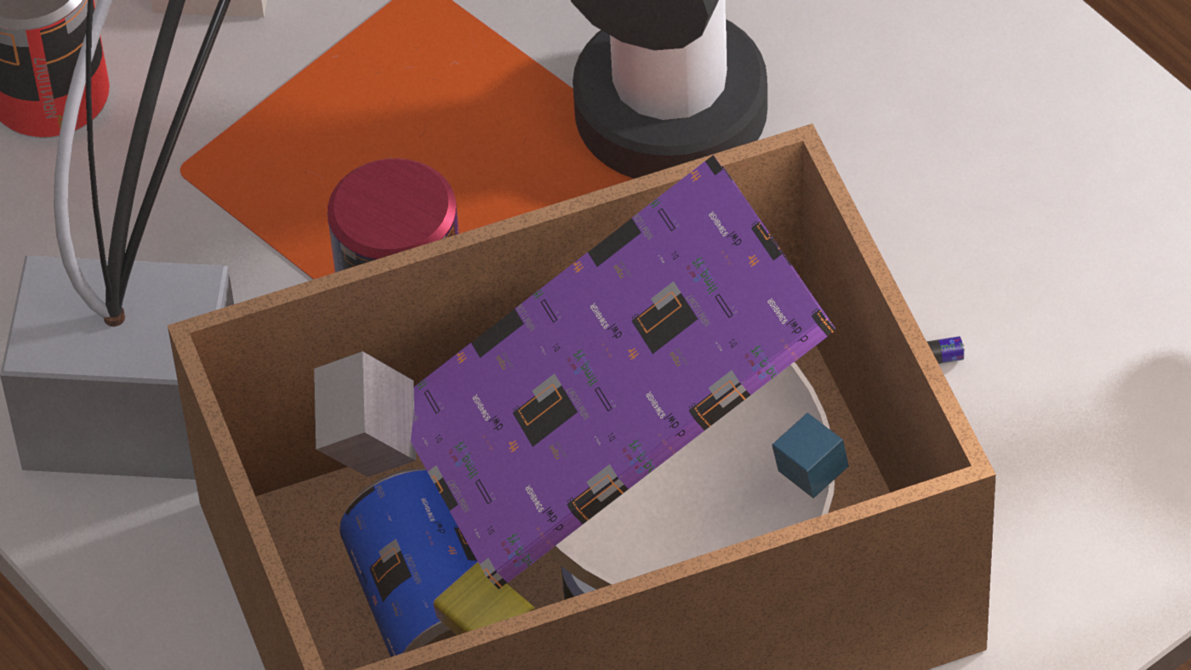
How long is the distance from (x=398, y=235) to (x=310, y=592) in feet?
0.684

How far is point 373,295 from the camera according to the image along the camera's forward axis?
261.8cm

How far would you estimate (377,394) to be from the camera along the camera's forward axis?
8.413 feet

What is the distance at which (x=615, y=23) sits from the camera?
275.8 centimetres

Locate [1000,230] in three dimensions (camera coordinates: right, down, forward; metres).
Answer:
(0.241, -0.062, 2.824)

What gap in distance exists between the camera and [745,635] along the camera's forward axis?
2542 millimetres

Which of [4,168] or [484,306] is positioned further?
[4,168]

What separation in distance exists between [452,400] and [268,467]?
0.560ft

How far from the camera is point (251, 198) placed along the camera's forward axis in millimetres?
2858

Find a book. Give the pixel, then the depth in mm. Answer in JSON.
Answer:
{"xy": [611, 370], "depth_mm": 2529}

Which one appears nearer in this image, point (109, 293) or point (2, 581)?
point (109, 293)

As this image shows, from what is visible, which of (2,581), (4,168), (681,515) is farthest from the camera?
(2,581)

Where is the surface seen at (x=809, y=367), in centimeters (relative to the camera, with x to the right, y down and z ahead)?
(12.5, 1.9, 276.3)

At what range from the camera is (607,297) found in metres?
2.562

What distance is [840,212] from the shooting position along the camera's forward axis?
261.9 cm

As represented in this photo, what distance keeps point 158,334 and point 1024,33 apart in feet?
1.946

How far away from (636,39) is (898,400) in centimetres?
29.0

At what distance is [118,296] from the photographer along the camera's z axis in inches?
105.32
